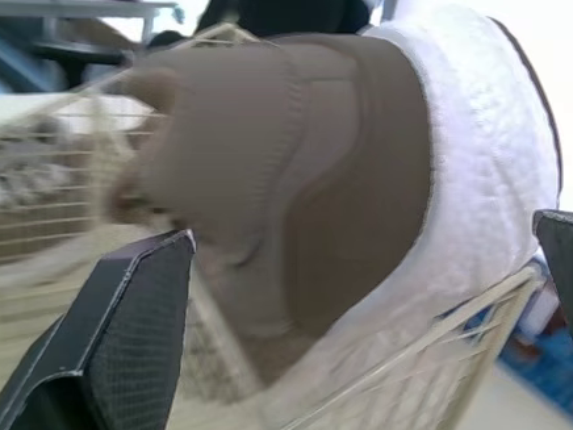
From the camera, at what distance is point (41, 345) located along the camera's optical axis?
0.07 m

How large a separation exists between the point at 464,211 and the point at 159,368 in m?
0.09

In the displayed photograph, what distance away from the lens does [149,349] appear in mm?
79

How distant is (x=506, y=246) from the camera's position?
0.15 m

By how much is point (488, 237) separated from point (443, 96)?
4.3cm

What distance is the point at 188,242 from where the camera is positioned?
11.0cm

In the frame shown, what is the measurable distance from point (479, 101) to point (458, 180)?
0.075ft

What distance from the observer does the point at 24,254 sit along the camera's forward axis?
16.04 inches

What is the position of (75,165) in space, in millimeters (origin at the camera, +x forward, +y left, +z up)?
(413, 164, 39)

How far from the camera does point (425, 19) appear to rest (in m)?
0.15

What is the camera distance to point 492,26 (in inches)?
5.72

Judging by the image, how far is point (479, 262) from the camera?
0.15 m

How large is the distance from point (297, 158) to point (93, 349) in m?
0.08

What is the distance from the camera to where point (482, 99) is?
138 millimetres

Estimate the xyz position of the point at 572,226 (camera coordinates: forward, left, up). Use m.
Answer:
(0.087, -0.051, -0.002)

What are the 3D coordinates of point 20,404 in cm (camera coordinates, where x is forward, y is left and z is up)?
(5.9, 3.0, -2.1)
